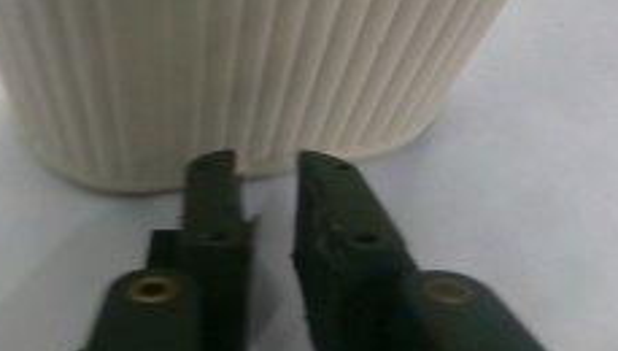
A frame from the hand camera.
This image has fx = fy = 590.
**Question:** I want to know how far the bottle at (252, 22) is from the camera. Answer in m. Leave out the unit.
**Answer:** 0.093

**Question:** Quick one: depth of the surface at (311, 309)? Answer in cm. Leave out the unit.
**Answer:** 9.4

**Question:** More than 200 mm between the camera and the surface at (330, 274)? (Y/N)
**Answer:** N

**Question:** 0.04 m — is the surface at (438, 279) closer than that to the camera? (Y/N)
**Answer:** N

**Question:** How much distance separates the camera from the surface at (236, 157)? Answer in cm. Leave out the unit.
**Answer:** 10.7

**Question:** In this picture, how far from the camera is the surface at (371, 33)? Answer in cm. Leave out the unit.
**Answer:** 10.3

